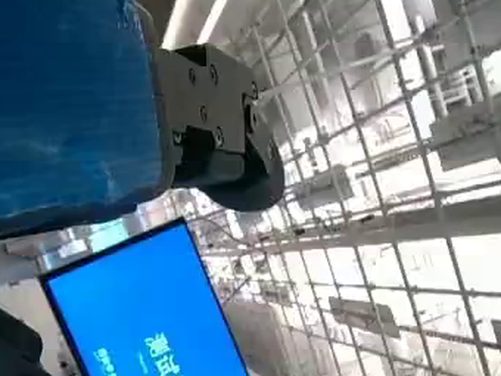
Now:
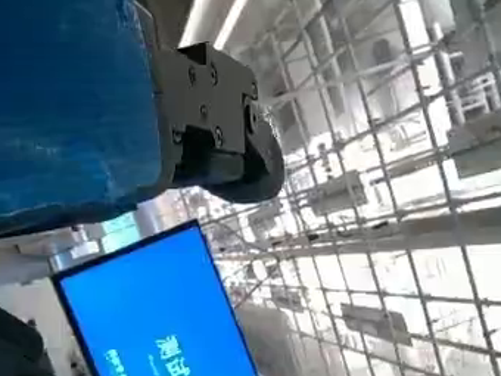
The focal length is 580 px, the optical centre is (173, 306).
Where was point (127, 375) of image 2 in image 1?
[117, 374]
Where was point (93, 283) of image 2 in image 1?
[82, 283]
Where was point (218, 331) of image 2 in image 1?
[208, 327]
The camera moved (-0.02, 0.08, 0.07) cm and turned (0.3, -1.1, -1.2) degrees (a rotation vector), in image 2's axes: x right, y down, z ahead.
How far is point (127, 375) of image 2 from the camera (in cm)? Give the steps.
Match in image 1: (117, 374)
Lens distortion: small
Without the rotation = (117, 374) rotated by (-0.3, 1.1, 1.2) degrees = (127, 376)
Parallax in y = 376 − 375 = 1 px, too small to triangulate
Depth ≈ 135.8 cm
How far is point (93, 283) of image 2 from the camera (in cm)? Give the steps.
Match in image 1: (82, 283)
Lens distortion: small
Without the rotation = (82, 283) rotated by (-0.3, 1.1, 1.2) degrees = (94, 284)
Parallax in x = 94 − 93 = 1 px, too small to triangulate
Depth ≈ 137.1 cm
